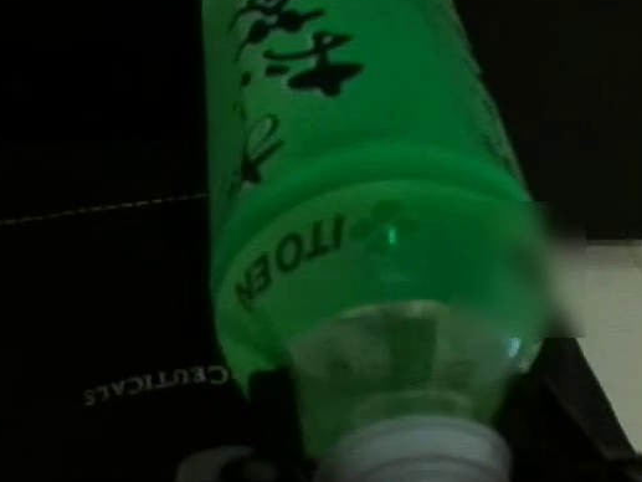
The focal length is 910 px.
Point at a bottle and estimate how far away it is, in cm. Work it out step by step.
Position in the image: (378, 237)
Edges: (212, 257), (544, 246)
Span in pixels = sqrt((544 - 212)**2 + (257 - 246)**2) = 332 px
Actual span ~ 6.3 cm
Distance from the camera = focal length * actual span / span in pixels = 910 * 6.3 / 332 = 17.3 cm
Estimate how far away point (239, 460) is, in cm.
12.9
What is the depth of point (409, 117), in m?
0.173
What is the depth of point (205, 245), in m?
0.359
